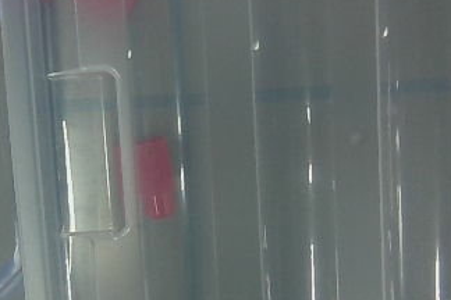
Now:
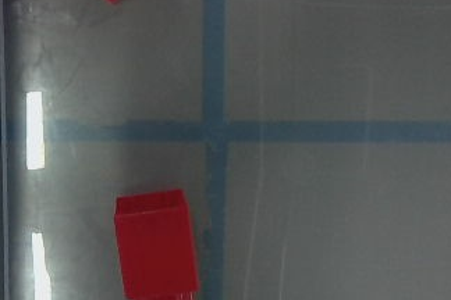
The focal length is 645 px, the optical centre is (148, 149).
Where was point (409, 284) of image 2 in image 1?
[310, 188]
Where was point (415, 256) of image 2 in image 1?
[311, 170]
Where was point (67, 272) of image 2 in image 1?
[96, 193]
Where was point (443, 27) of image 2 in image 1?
[314, 28]
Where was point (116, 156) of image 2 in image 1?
[123, 118]
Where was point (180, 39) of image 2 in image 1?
[157, 45]
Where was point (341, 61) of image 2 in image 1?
[255, 53]
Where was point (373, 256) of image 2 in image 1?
[285, 172]
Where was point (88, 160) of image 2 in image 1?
[106, 121]
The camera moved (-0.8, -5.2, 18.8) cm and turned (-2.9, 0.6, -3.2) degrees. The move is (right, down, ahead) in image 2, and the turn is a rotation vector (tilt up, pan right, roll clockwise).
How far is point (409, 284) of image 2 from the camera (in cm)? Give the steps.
In image 1: (310, 188)
Lens distortion: small
Without the rotation = (310, 188) rotated by (2.9, -0.6, 3.2) degrees = (301, 164)
Parallax in y = 164 − 284 = -120 px
Pixels from centre = 164 − 149 = 15 px
Depth = (focal length × move down − pixels from centre × move ahead) / parallax = (645 × (-5.2) − 15 × 18.8) / (-120) = (-3354 − 282) / (-120) = -3636 / (-120) = 30.3 cm
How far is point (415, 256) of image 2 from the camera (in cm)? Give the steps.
In image 1: (311, 170)
Lens distortion: small
Without the rotation = (311, 170) rotated by (2.9, -0.6, 3.2) degrees = (303, 146)
Parallax in x = 303 − 415 = -112 px
Pixels from centre = 303 − 148 = 155 px
Depth = (focal length × move right − pixels from centre × move ahead) / parallax = (645 × (-0.8) − 155 × 18.8) / (-112) = (-516 − 2914) / (-112) = -3430 / (-112) = 30.6 cm
